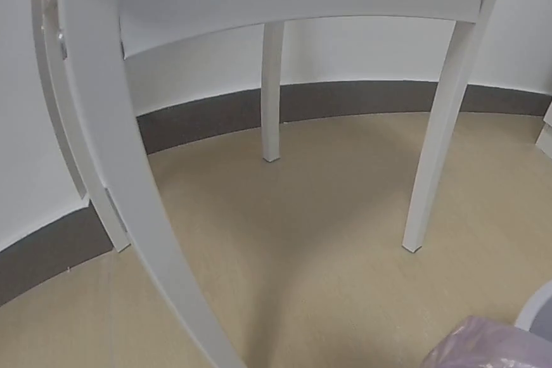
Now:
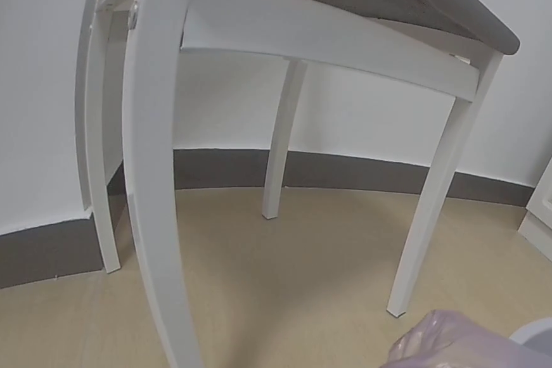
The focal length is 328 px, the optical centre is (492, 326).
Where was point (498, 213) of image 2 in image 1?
[513, 125]
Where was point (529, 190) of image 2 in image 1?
[546, 99]
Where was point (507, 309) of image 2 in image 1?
[526, 234]
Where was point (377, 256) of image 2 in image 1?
[388, 187]
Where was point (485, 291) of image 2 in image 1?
[502, 216]
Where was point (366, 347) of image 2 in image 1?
[385, 287]
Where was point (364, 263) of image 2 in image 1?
[375, 197]
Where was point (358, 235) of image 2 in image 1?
[366, 167]
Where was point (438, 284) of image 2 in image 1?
[454, 212]
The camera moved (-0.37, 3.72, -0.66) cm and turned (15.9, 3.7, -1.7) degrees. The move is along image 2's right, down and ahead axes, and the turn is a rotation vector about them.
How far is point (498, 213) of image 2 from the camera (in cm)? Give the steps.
Match in image 1: (513, 125)
Lens distortion: too large to triangulate
Depth by eye ≈ 115.9 cm
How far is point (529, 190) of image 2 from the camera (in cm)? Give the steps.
Match in image 1: (546, 99)
Lens distortion: too large to triangulate
Depth by eye ≈ 128.5 cm
